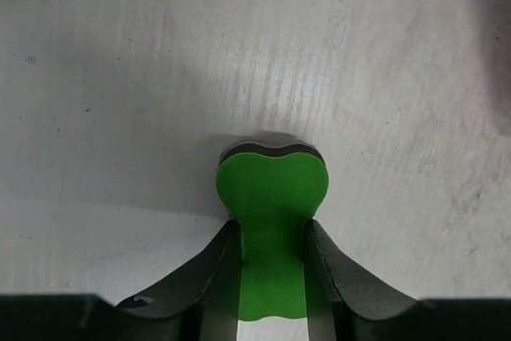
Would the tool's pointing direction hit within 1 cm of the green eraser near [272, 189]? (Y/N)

N

